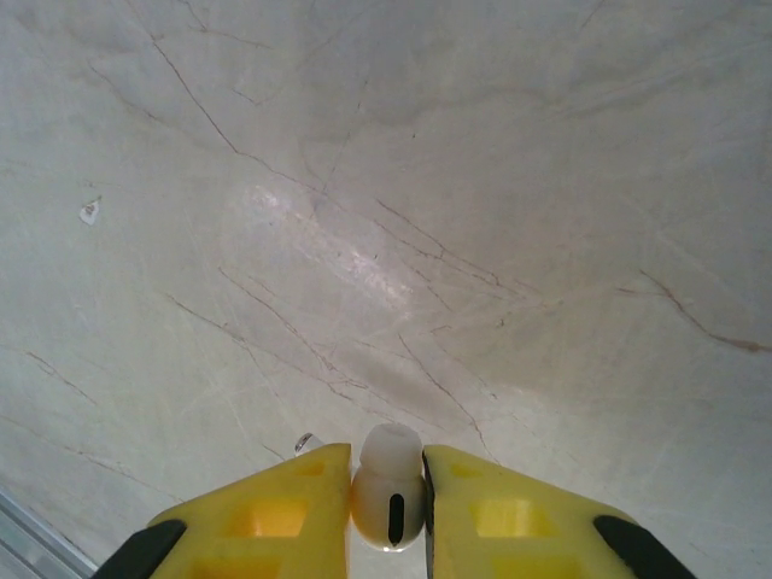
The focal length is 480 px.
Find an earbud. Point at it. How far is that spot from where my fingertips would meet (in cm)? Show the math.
Where the fingertips would meet: pixel (387, 469), depth ≈ 9.3 cm
Earbud: pixel (387, 487), depth ≈ 8.8 cm
Forward = object depth - fingertip depth = 8.8 - 9.3 = -0.5 cm
Right of the fingertips ≈ 0.0 cm
Down from the fingertips ≈ 0.2 cm
Total distance = √(forward² + right² + down²) = √((-0.5)² + 0.0² + 0.2²) = 0.5 cm
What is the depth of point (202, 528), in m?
0.062
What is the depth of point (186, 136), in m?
0.113
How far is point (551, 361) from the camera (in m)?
0.101
